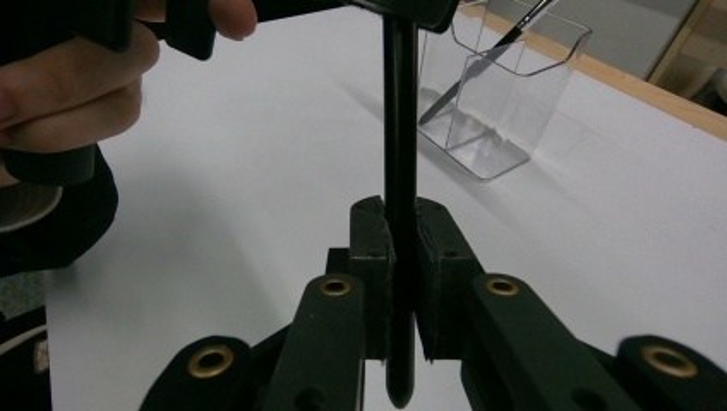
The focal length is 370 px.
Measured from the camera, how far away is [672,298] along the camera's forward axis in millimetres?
215

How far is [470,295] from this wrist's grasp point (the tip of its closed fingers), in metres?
0.04

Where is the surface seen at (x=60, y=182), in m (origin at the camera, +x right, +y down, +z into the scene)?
(-0.108, -0.009, 0.132)

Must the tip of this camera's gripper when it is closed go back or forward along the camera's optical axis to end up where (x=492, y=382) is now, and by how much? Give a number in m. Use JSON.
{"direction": "back", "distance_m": 0.047}

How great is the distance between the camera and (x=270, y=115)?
327 mm

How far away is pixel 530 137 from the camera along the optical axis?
27.2cm

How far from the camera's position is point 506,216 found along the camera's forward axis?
25.5 centimetres

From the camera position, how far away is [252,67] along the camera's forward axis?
38.6cm

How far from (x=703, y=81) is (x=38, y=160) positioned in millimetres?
2057

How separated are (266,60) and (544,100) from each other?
11.12 inches

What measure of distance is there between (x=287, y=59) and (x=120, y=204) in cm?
23.6

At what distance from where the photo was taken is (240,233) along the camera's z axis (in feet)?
0.78

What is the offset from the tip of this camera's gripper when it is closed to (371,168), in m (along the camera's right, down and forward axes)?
(-0.002, -0.037, 0.171)

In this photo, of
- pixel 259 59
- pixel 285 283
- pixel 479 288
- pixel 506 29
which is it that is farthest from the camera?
pixel 259 59

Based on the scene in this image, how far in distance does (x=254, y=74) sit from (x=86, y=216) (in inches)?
9.15

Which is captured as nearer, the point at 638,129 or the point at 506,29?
the point at 506,29

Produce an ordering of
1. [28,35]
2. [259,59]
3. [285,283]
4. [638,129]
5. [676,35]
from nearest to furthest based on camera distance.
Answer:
[28,35], [285,283], [638,129], [259,59], [676,35]

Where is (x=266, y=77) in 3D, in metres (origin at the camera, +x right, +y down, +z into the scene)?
(-0.096, -0.129, 0.372)

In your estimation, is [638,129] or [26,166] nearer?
[26,166]

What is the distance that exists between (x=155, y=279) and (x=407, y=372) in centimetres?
17.6

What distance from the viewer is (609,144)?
1.034 ft

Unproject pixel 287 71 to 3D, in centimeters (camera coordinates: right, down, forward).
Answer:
(-7.7, -14.0, 38.3)

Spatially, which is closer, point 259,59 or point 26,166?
point 26,166

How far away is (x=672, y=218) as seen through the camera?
25.9cm

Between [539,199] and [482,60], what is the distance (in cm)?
10.7

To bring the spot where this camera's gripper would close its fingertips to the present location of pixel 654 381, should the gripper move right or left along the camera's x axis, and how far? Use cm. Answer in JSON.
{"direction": "right", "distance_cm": 3.2}

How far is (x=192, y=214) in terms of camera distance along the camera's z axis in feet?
0.81
